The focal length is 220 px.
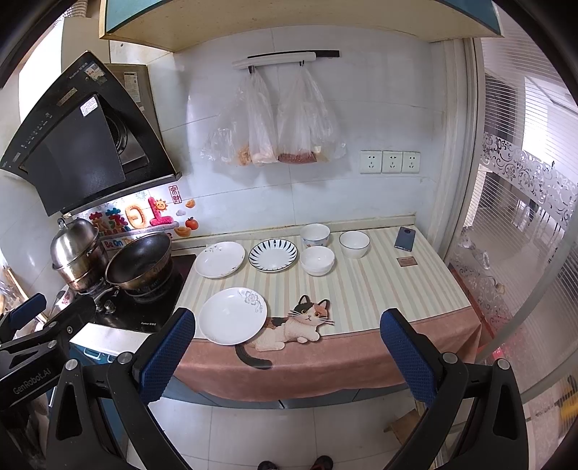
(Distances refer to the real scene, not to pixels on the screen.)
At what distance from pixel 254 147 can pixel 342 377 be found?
2.264ft

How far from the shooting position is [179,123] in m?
0.61

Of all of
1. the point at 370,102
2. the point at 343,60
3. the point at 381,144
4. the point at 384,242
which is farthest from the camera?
the point at 384,242

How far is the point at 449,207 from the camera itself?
2.181 feet

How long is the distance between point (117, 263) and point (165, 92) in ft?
2.13

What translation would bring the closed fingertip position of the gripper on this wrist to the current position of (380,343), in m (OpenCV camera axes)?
(0.232, 0.212, 0.355)

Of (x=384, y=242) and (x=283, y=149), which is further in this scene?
(x=384, y=242)

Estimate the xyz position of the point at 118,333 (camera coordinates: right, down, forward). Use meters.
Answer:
(-0.580, 0.308, 0.552)

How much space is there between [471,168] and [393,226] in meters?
0.42

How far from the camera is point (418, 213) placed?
2.732 feet

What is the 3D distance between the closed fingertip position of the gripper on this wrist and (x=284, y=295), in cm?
53.9

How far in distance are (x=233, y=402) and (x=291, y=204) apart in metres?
0.88

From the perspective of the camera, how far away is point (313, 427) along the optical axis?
2.720ft

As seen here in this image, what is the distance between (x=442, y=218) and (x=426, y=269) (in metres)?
0.23

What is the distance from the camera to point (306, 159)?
62.4 cm

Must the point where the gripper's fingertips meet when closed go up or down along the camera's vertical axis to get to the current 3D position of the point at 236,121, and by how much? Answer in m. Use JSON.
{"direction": "up", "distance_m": 0.394}

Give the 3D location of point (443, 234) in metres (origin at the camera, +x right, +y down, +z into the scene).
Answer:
(0.628, -0.038, 0.736)

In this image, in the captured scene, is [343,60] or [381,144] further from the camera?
[381,144]

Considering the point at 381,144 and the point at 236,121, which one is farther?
the point at 381,144

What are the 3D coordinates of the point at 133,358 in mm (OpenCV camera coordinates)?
(-63, 47, 65)

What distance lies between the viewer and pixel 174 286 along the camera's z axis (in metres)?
0.72

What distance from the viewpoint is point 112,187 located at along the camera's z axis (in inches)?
25.31

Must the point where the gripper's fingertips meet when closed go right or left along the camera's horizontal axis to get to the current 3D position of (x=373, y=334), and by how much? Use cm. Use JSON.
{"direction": "right", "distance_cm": 22.0}

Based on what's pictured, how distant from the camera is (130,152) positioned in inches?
22.39

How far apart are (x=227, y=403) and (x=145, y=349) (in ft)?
3.44

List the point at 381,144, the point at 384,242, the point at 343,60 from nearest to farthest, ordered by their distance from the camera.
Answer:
the point at 343,60 → the point at 381,144 → the point at 384,242

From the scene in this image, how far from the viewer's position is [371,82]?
53.6cm
